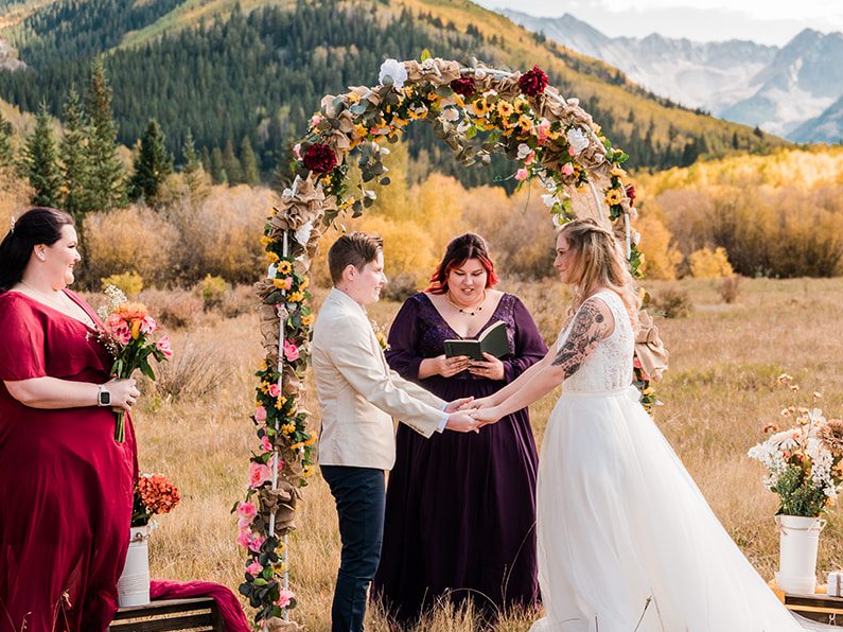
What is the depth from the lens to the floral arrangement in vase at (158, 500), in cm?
630.9
